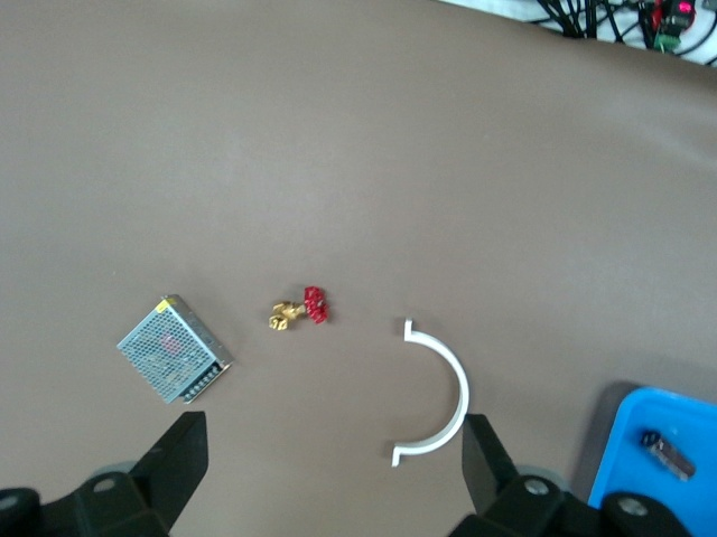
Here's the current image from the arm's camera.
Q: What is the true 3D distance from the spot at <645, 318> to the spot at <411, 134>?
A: I get 392 millimeters.
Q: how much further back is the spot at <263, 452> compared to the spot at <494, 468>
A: It's 509 millimeters farther away.
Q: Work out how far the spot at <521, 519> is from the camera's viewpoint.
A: Its depth is about 91 millimeters.
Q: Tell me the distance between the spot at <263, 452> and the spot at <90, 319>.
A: About 325 millimeters.
